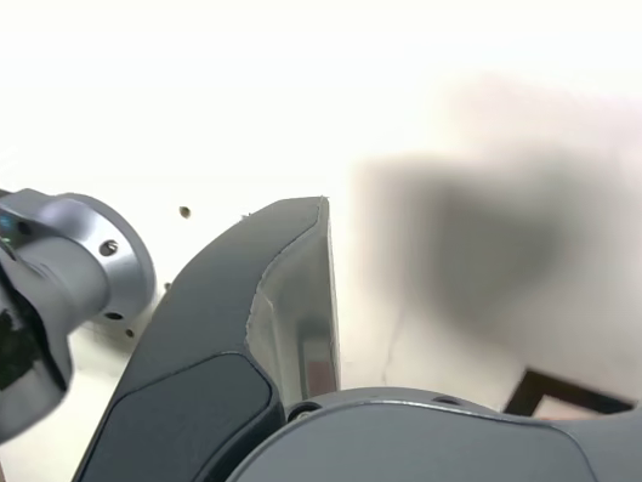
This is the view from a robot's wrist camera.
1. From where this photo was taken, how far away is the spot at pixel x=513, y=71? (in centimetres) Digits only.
21.6
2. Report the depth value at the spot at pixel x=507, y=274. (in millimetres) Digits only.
260
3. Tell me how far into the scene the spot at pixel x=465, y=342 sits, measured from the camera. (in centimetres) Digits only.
28.8
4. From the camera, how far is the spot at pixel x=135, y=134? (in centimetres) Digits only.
29.5
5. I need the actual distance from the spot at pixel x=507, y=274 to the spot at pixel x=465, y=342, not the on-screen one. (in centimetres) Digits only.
5.4
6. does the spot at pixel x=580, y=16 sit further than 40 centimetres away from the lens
No
